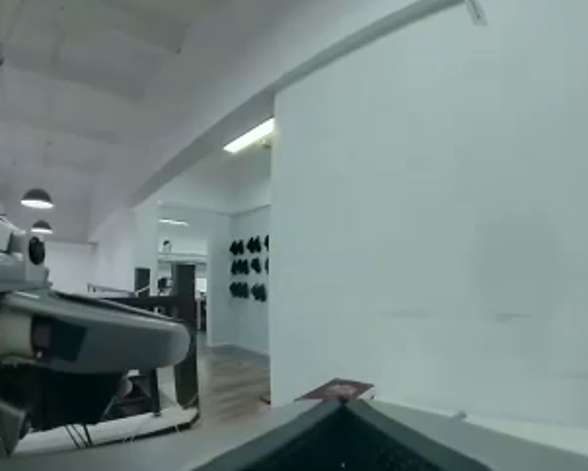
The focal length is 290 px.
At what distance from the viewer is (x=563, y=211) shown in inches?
20.63

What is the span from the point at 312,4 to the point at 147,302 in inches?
83.16

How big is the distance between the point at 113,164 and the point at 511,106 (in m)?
5.442

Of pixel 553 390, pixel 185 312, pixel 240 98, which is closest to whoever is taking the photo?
pixel 553 390

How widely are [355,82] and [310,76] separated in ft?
0.954

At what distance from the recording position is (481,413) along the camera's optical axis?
591 millimetres

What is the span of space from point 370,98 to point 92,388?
110.9 centimetres

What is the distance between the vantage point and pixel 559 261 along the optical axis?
52.0 centimetres

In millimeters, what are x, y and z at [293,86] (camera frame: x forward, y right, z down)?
(1356, -20, -713)

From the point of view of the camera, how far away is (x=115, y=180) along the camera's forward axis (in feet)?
14.059

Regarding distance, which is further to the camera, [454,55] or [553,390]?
[454,55]

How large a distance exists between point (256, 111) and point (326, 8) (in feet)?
2.169

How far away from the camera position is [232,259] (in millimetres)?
5105

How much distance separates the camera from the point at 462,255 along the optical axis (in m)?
0.706

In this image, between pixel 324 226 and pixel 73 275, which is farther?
pixel 73 275

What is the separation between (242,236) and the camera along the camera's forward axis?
4.949 meters

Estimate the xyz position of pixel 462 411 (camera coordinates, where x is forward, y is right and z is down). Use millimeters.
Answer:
(630, 444, 479)

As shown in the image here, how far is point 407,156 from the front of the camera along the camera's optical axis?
0.868m

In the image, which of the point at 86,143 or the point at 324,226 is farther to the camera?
the point at 86,143

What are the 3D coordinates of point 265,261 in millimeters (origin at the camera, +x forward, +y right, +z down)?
(4445, -429, 391)

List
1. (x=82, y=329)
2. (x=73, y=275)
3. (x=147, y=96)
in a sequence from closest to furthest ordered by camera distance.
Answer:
(x=82, y=329) → (x=147, y=96) → (x=73, y=275)

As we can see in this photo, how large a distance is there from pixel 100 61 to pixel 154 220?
7.421 ft

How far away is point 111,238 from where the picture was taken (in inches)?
191.86
